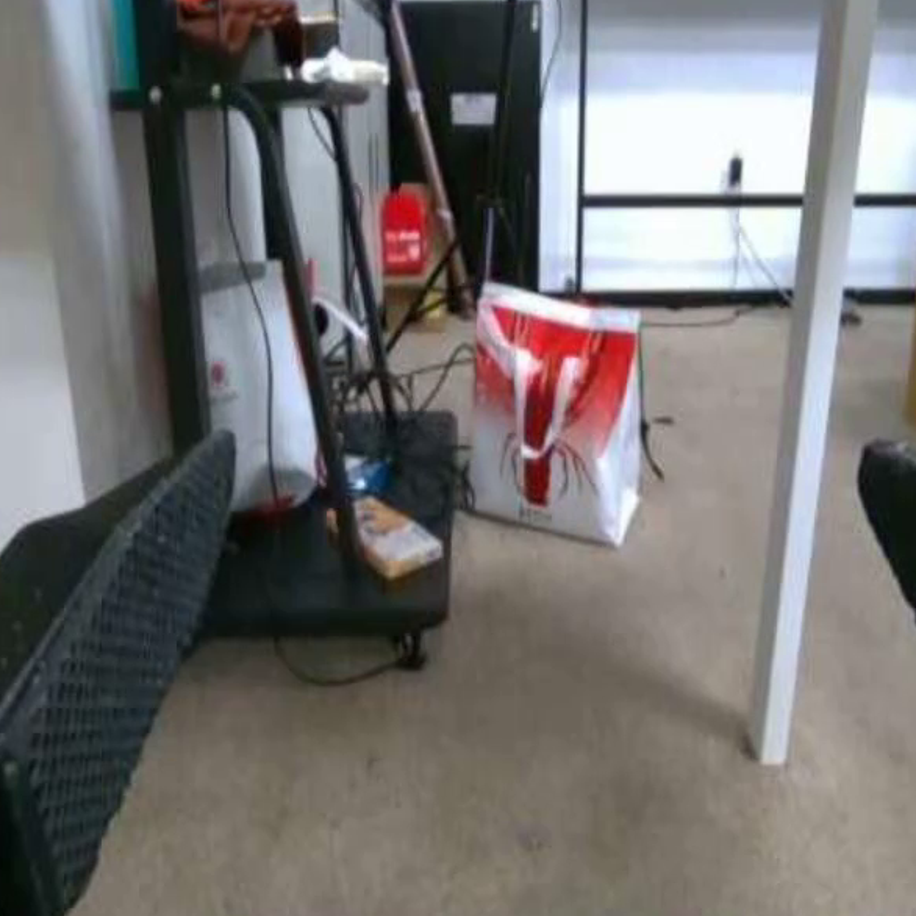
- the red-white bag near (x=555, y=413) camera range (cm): 132
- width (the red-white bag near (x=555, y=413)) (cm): 31
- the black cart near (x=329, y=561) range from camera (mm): 1127
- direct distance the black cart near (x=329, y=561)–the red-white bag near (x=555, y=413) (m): 0.44
